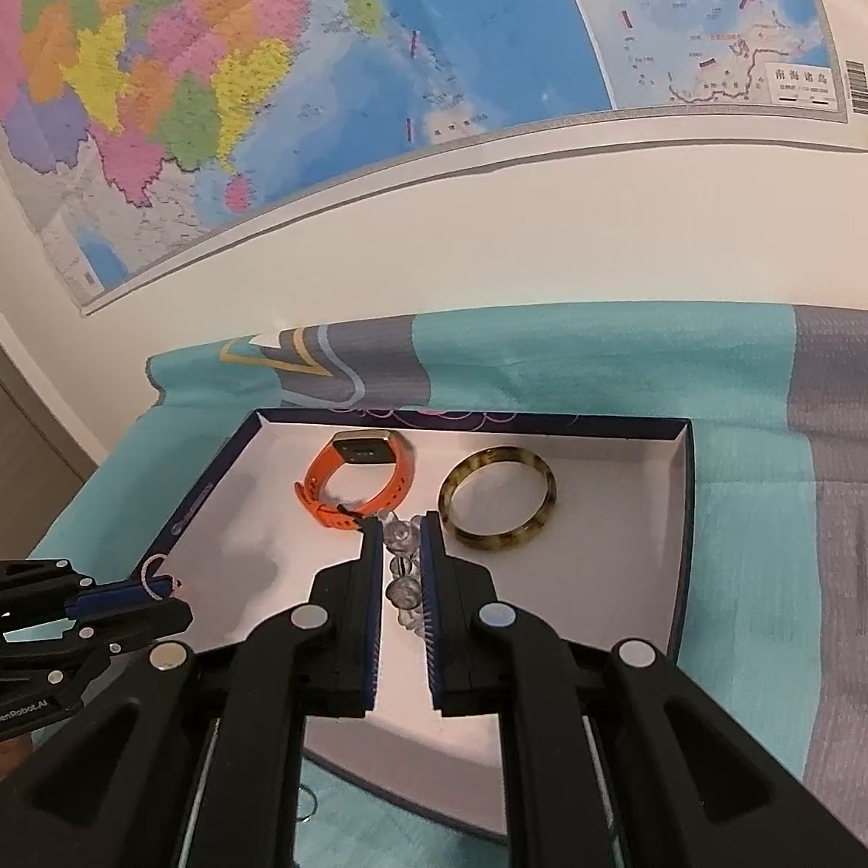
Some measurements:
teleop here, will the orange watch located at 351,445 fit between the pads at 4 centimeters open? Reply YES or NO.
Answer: NO.
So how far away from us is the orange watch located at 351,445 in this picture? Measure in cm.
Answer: Approx. 28.0 centimeters.
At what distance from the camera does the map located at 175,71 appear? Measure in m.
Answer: Approx. 0.242 meters.
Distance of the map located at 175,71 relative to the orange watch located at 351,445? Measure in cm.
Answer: Approx. 32.0 centimeters.
